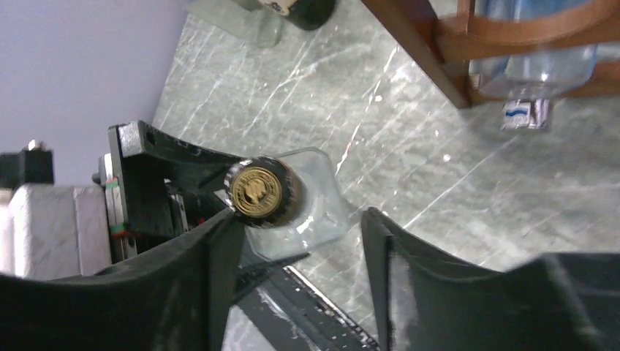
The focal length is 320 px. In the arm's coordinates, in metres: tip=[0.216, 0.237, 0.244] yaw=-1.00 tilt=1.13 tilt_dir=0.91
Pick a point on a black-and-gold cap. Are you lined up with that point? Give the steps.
Black-and-gold cap: at (263, 186)
Spot straight below the gripper: (439, 217)
Offset right in the image ~ 0.011 m, after correcting for the viewing angle (in raw pixels, the point is left of the landing spot)
Offset up in the image ~ 0.010 m
Image right, in the arm's axes = (cos(yaw), sin(yaw)) = (cos(-1.00), sin(-1.00)) = (0.540, -0.841)
Image up, in the arm's axes = (-sin(yaw), cos(yaw)) = (0.841, 0.540)
Move = offset right * image right + offset up * image up = 0.011 * (0.540, -0.841) + 0.010 * (0.841, 0.540) = (0.014, -0.004) m
New position = tip + move = (0.216, 0.237) + (0.014, -0.004) = (0.230, 0.233) m
Distance to move = sqrt(0.014**2 + (-0.004)**2) = 0.015 m
Lined up (within 0.02 m)? 0.015 < 0.02, so yes
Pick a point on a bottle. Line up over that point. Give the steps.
Bottle: at (526, 78)
Spot straight below the gripper: (439, 217)
Offset right in the image ~ 0.090 m
Offset up in the image ~ 0.100 m
Image right, in the arm's axes = (cos(yaw), sin(yaw)) = (cos(-1.00), sin(-1.00)) = (0.540, -0.841)
Image up, in the arm's axes = (-sin(yaw), cos(yaw)) = (0.841, 0.540)
Move = offset right * image right + offset up * image up = 0.090 * (0.540, -0.841) + 0.100 * (0.841, 0.540) = (0.133, -0.022) m
New position = tip + move = (0.216, 0.237) + (0.133, -0.022) = (0.349, 0.215) m
Distance to move = sqrt(0.133**2 + (-0.022)**2) = 0.135 m
Lined up before moving (within 0.02 m)? 0.135 >= 0.02, so no
